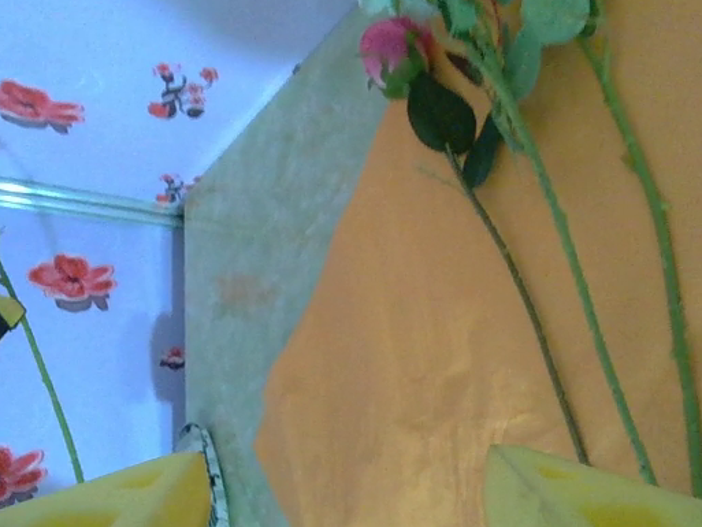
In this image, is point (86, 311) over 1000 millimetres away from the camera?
No.

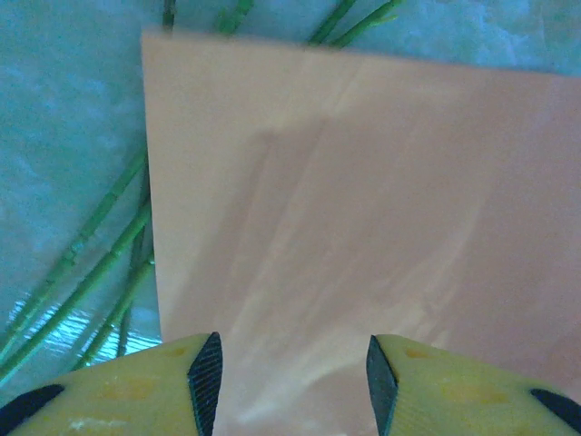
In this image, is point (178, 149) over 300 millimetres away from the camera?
No.

